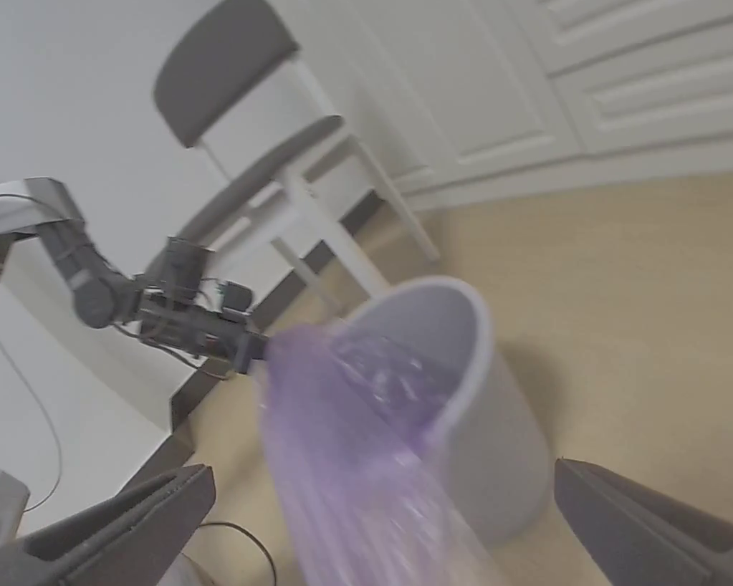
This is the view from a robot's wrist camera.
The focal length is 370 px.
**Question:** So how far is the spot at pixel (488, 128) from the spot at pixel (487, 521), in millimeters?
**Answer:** 789 millimeters

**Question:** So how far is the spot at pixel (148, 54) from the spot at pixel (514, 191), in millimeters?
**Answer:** 1309 millimeters

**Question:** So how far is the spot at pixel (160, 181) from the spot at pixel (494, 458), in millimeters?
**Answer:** 1289 millimeters

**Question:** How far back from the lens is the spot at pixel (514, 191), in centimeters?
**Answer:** 90.5 centimeters

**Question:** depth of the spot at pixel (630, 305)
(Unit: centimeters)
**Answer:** 46.3 centimeters

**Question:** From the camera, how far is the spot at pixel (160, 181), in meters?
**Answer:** 1.146 meters

